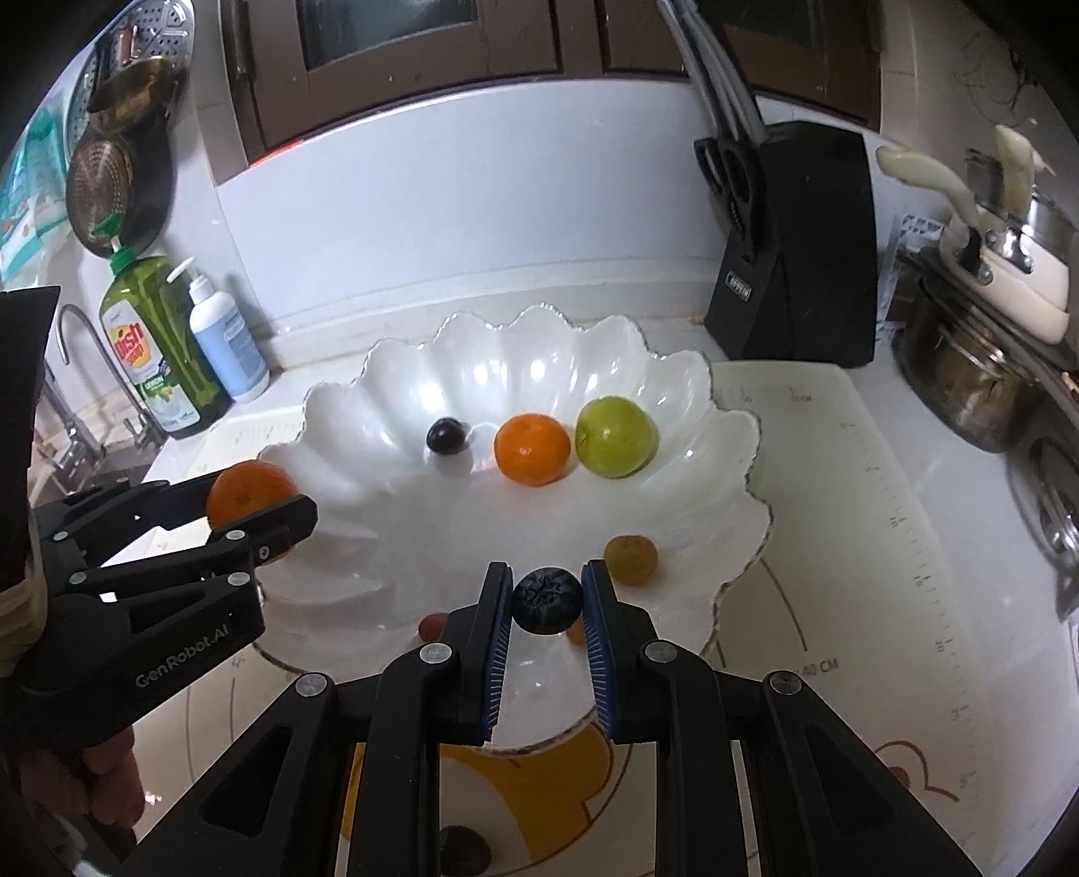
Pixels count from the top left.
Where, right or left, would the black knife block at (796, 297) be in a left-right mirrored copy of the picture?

left

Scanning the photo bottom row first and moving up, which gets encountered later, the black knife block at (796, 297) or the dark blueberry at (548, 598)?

the black knife block

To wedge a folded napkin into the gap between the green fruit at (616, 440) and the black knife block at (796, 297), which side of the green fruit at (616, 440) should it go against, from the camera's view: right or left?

right

